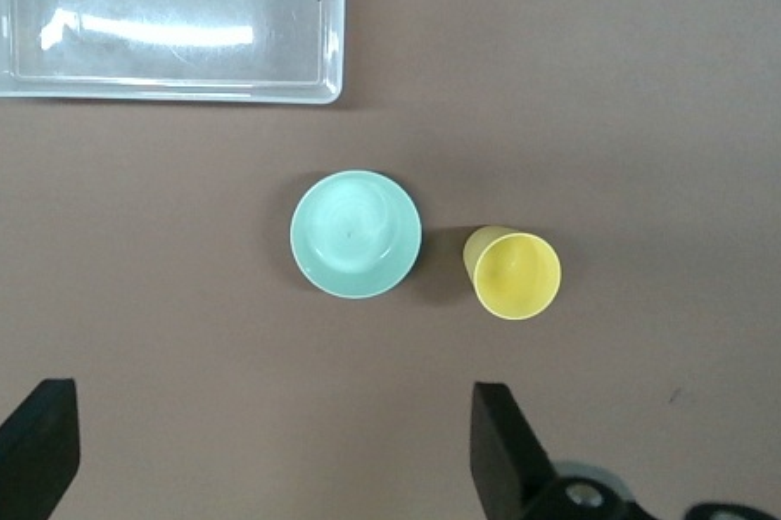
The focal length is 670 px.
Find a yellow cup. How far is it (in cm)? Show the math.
Position in the image: (512, 265)
Endpoints: (469, 272), (560, 272)
Apparent size = 560 - 469 = 91 px
Actual size ≈ 8.0 cm
Distance = focal length · actual size / apparent size = 670 · 8.0 / 91 = 58.9 cm
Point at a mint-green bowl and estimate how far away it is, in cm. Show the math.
Position in the image: (355, 221)
Endpoints: (291, 234), (420, 234)
Apparent size = 420 - 291 = 129 px
Actual size ≈ 12.2 cm
Distance = focal length · actual size / apparent size = 670 · 12.2 / 129 = 63.4 cm
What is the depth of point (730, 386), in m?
0.683
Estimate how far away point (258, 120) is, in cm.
64.3
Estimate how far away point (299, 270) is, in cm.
66.2
